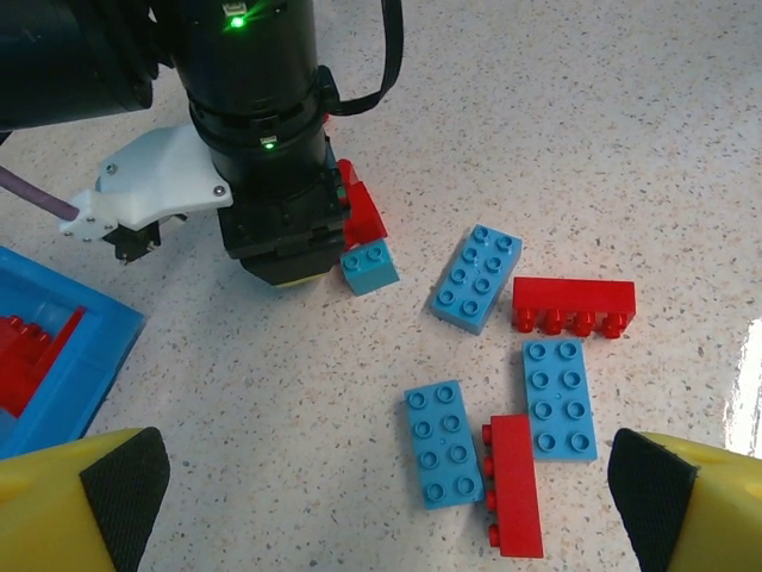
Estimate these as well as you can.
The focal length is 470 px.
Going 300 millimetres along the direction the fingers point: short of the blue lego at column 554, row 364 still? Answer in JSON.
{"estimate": false}
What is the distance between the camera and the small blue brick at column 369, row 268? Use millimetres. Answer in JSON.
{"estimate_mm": 298}
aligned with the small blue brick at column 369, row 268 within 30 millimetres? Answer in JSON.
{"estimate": false}
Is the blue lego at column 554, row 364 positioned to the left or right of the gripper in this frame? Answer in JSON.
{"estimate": "right"}
